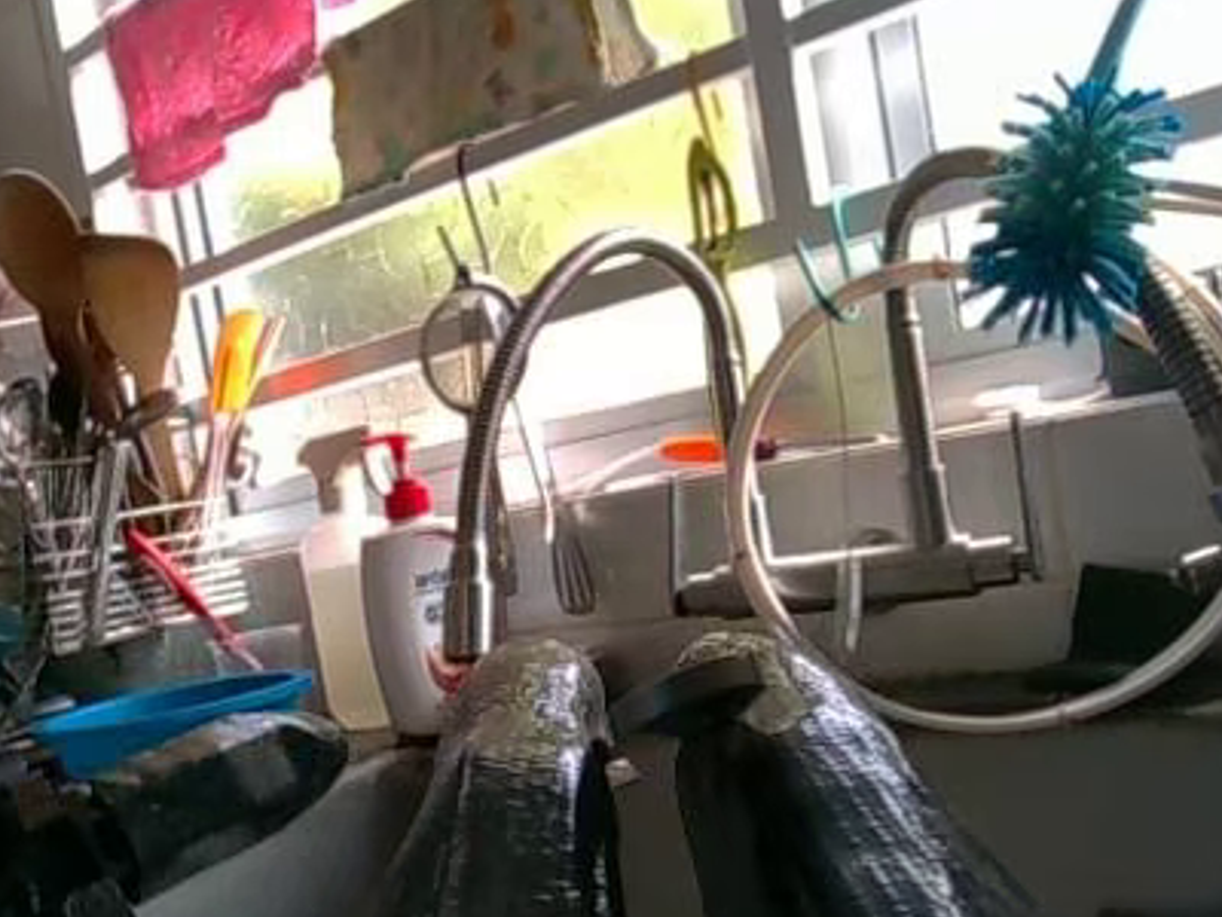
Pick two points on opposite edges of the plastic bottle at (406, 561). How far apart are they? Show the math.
Actual size ≈ 19.5 cm
Edges: (404, 435), (409, 734)
Size in the image = √((409 - 404)² + (734 - 435)²) = 299 px
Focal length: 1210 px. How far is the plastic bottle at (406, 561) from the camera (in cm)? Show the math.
Distance = focal length × actual size / size in the image = 1210 × 19.5 / 299 = 78.9 cm
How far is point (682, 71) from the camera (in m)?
0.702
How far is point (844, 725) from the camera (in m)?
0.079
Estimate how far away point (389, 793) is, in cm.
74.7
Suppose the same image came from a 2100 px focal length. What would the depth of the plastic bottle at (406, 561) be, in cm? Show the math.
Distance = focal length × actual size / size in the image = 2100 × 19.5 / 299 = 137.0 cm
